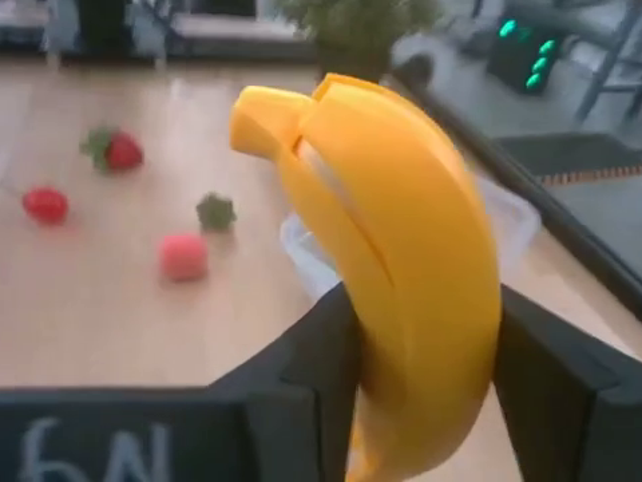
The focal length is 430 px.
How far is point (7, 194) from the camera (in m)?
0.316
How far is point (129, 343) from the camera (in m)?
0.243
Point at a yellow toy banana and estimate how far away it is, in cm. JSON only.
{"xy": [376, 180], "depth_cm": 7.1}
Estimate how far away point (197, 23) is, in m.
0.622
